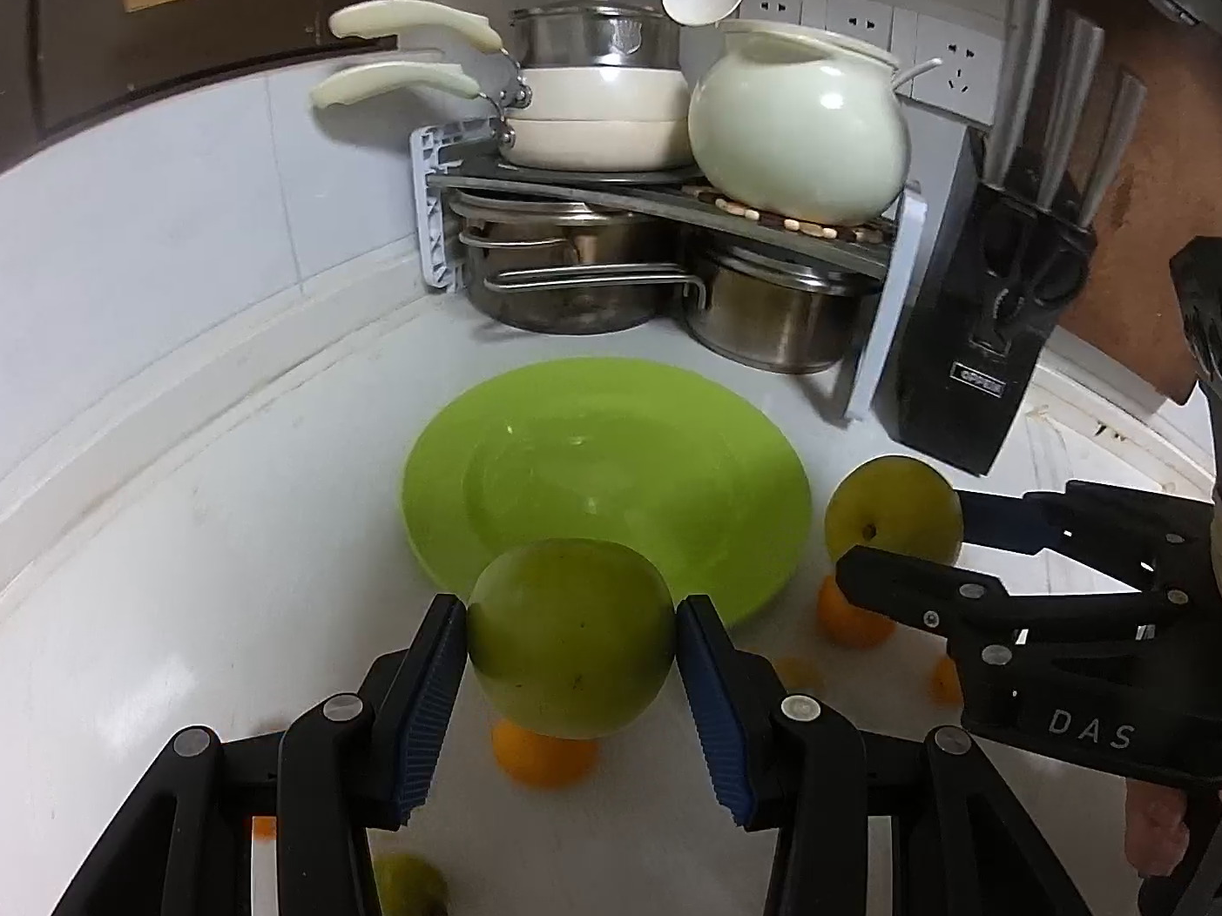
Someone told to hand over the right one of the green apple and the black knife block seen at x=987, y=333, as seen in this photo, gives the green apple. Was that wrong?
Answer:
yes
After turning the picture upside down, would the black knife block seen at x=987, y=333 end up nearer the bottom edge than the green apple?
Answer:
yes
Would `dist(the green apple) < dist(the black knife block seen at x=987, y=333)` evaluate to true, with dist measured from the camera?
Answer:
yes
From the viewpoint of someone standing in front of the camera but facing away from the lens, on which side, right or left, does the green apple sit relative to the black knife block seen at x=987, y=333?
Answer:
left
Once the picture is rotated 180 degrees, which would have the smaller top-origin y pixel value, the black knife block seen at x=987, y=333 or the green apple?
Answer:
the green apple
